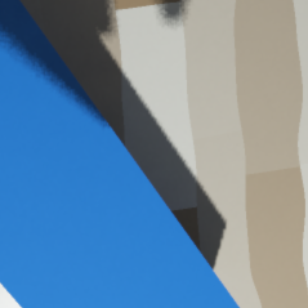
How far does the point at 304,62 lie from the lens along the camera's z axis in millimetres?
250

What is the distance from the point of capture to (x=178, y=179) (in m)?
0.246

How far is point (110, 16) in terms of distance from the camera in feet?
0.755

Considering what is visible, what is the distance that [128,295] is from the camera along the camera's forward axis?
201 mm

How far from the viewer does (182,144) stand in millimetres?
244

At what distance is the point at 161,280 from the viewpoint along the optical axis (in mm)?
203

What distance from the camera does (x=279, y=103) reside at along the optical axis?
25.0 cm

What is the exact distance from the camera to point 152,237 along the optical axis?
0.200 meters
